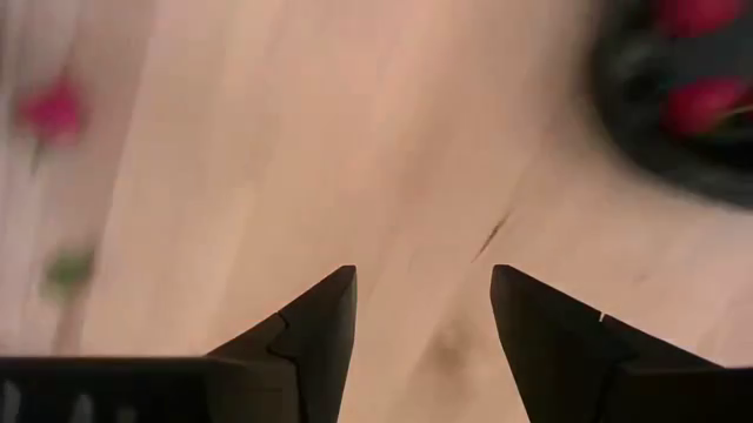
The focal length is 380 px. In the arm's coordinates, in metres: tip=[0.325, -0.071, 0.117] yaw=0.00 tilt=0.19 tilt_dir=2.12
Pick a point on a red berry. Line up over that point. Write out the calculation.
Red berry: pixel (699, 101)
Going straight down, the gripper lands at: (418, 205)
Error right in the picture ≈ 0.147 m
Error up in the picture ≈ 0.061 m
Picture right, in the arm's axes = (cos(yaw), sin(yaw)) = (cos(0.00), sin(0.00)) = (1.000, 0.000)
Picture up, in the arm's axes = (-sin(yaw), cos(yaw)) = (0.000, 1.000)
Move = error right × picture right + error up × picture up = 0.147 × (1.000, 0.000) + 0.061 × (0.000, 1.000) = (0.147, 0.061) m
New position = tip + move = (0.325, -0.071) + (0.147, 0.061) = (0.472, -0.010) m
Distance to move = √(0.147² + 0.061²) = 0.159 m
Already lined up (within 0.02 m)? 0.159 ≥ 0.02, so no
